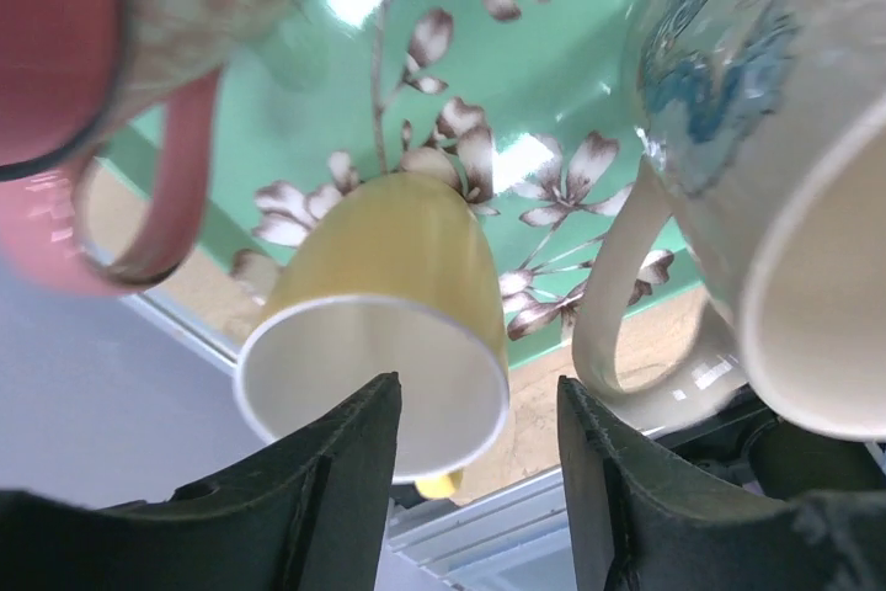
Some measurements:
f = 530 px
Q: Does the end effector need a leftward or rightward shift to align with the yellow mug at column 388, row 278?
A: Left!
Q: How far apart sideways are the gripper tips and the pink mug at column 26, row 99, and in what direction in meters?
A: 0.075 m to the left or so.
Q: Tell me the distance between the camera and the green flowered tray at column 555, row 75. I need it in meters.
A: It's roughly 0.202 m from the lens.
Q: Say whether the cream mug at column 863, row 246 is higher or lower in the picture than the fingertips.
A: The cream mug at column 863, row 246 is higher in the picture.
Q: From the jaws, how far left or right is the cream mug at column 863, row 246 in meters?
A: I'd say 0.106 m to the right.
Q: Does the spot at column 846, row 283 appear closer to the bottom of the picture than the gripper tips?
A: No.
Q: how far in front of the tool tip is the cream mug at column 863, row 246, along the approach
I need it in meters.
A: About 0.026 m.
